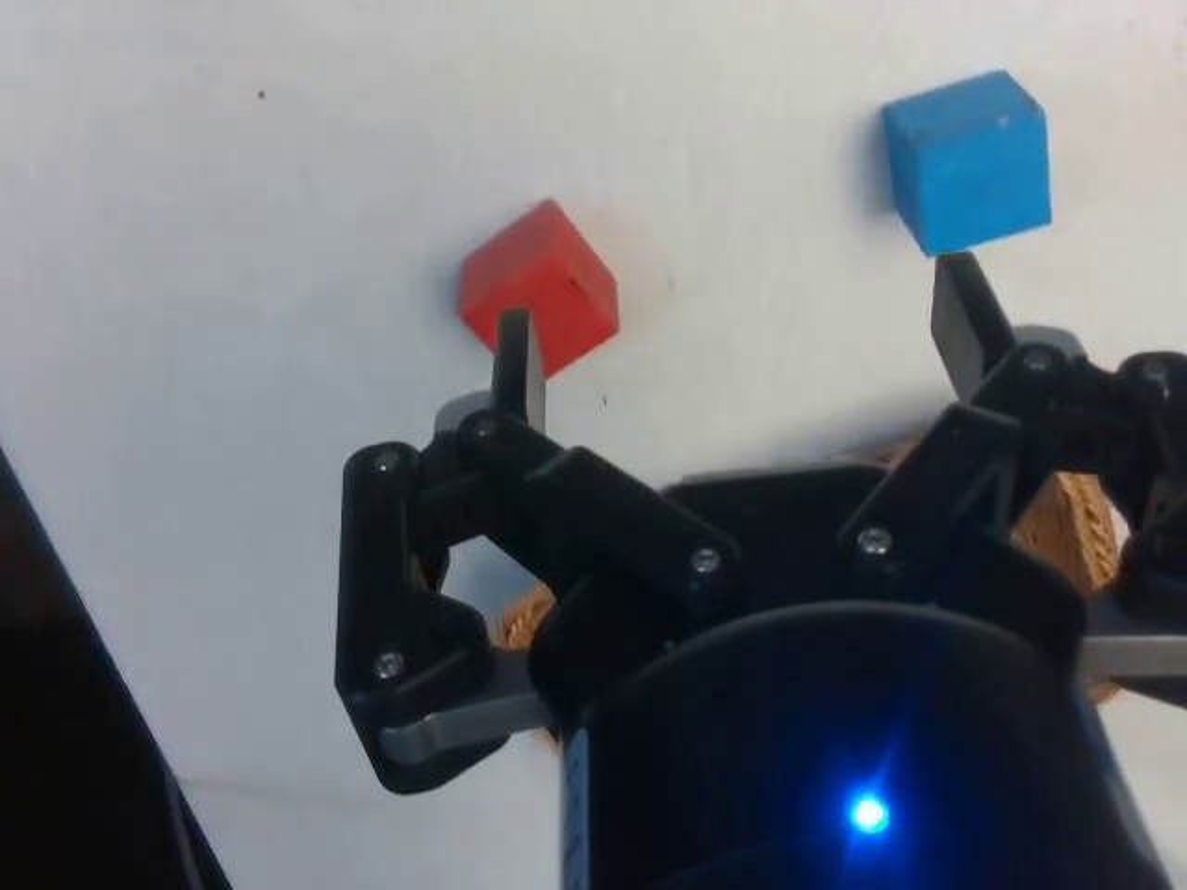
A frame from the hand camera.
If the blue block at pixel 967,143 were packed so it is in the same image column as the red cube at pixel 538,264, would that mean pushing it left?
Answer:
yes
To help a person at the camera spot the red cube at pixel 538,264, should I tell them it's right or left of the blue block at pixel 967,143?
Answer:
left
